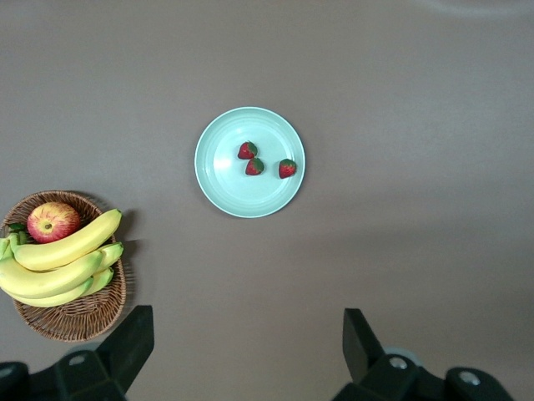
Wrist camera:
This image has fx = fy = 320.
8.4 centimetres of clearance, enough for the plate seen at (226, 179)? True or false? False.
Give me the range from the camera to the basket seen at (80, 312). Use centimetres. 60.6 centimetres.
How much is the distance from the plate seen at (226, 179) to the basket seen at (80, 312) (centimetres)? 37.4 centimetres.
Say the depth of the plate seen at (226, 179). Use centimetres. 60.1 centimetres.
